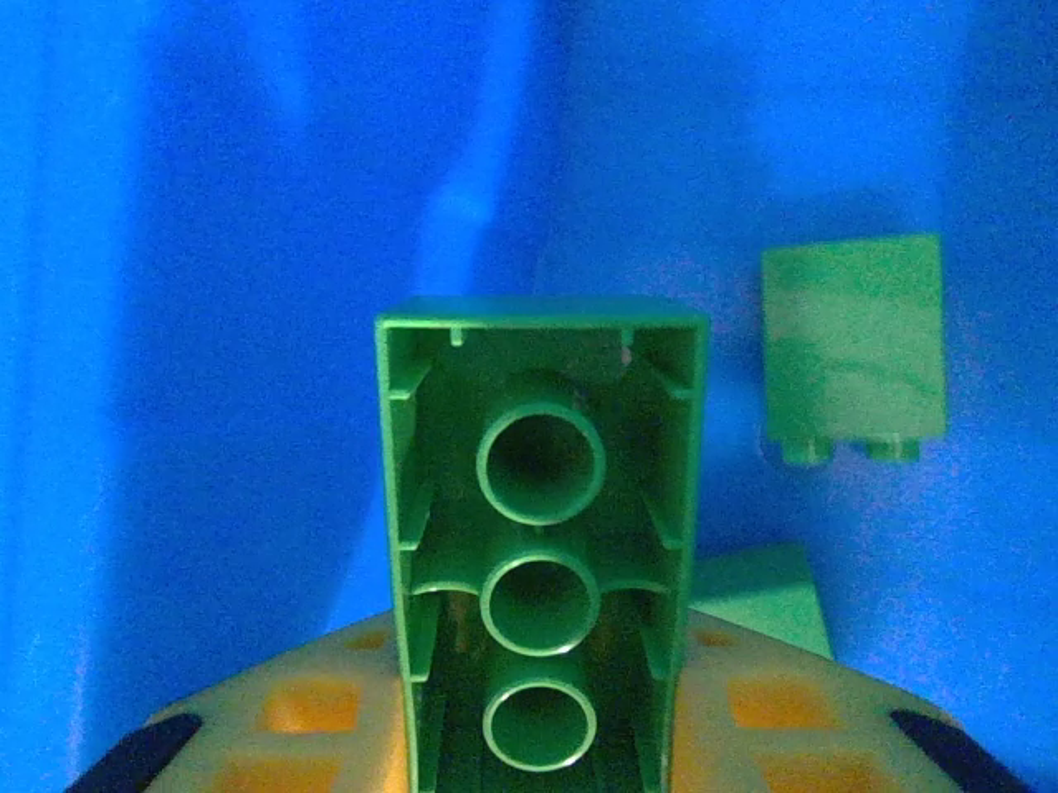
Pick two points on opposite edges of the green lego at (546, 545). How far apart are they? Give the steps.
Actual size ≈ 3.1 cm
Opposite edges: (390, 545), (693, 545)
Apparent size = 693 - 390 = 303 px
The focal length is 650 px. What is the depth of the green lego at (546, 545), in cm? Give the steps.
Depth = focal length × actual size / apparent size = 650 × 3.1 / 303 = 6.7 cm
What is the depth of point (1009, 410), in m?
0.13
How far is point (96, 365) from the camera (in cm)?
6.1
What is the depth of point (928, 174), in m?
0.13
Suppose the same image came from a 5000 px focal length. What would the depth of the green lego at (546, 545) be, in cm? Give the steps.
Depth = focal length × actual size / apparent size = 5000 × 3.1 / 303 = 51.2 cm
